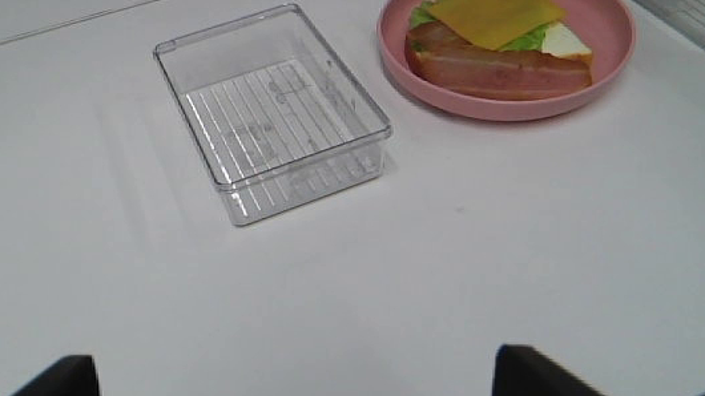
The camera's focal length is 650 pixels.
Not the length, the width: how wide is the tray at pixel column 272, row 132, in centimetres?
13.7 cm

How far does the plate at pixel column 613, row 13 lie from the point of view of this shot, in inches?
22.1 in

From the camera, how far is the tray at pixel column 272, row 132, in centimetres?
54.2 cm

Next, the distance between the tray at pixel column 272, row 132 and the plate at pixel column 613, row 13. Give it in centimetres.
30.6 cm

